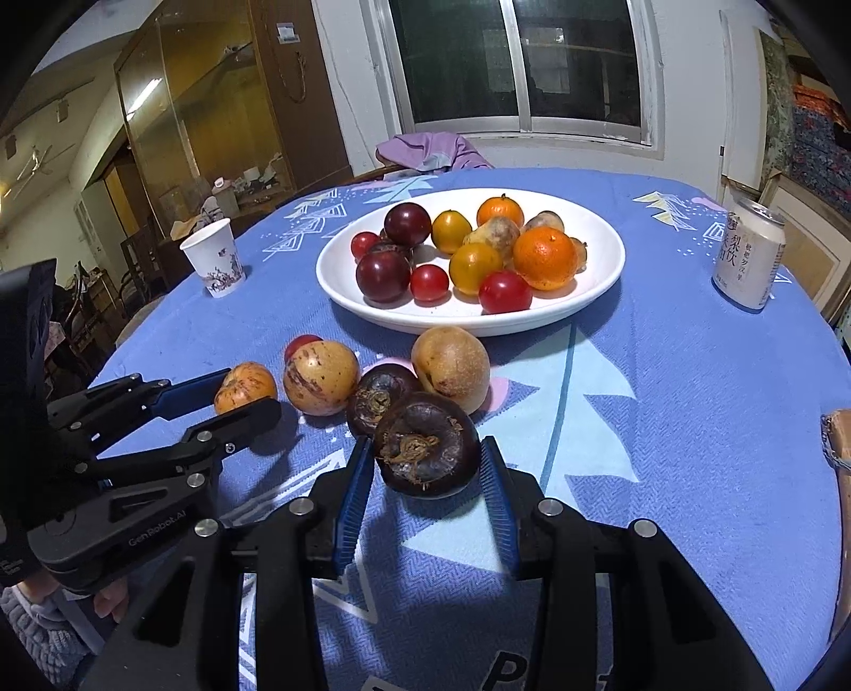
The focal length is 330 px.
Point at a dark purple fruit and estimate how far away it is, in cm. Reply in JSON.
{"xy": [406, 221], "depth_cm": 25.2}
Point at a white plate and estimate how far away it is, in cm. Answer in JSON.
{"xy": [607, 255], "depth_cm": 22.0}
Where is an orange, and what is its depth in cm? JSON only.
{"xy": [545, 253], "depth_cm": 19.8}
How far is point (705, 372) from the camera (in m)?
0.15
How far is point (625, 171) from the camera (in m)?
0.97
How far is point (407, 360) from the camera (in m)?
0.21
